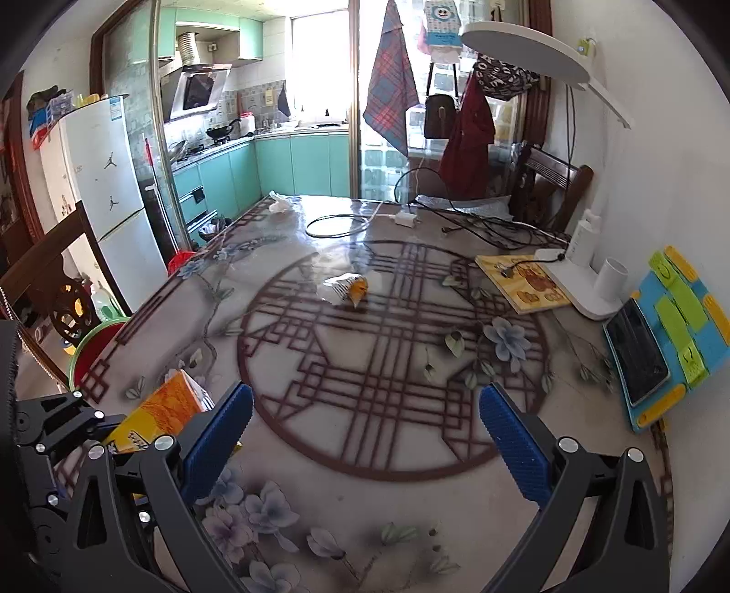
Measured from the camera, pixel (221, 204) is 2184 mm away.
The segment joining pixel (221, 204) and pixel (195, 128) has a length of 1010 mm.
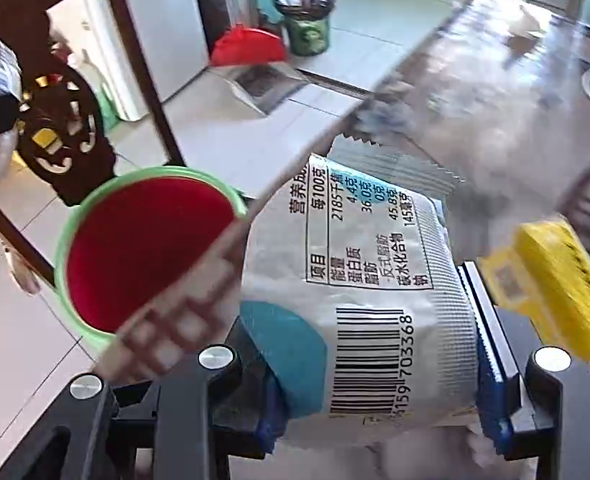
Measured from the camera, pixel (394, 108) is 441 mm away.
The segment joining pixel (154, 403) and pixel (394, 108) has a length of 418 mm.
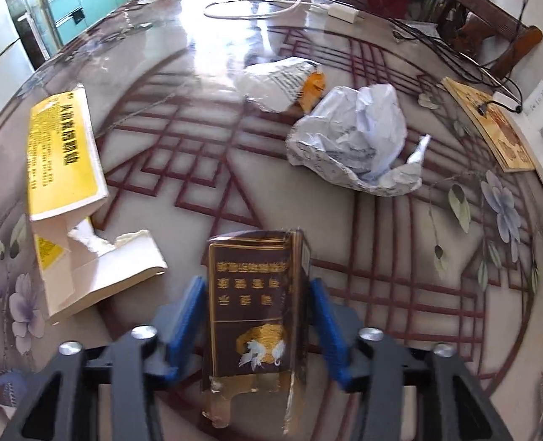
Measured from the camera, pixel (202, 252) is 132 mm away.
The segment joining pixel (171, 134) and pixel (301, 204) has a length of 102 mm.
